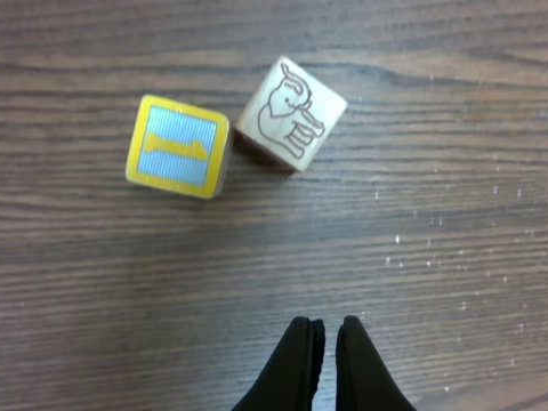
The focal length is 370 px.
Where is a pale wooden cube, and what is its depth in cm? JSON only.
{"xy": [295, 109], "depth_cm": 13.0}
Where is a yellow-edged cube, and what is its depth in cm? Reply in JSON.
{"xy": [180, 150], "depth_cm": 12.6}
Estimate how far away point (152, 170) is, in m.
0.125
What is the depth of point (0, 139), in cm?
14.3
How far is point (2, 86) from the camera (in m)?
0.141
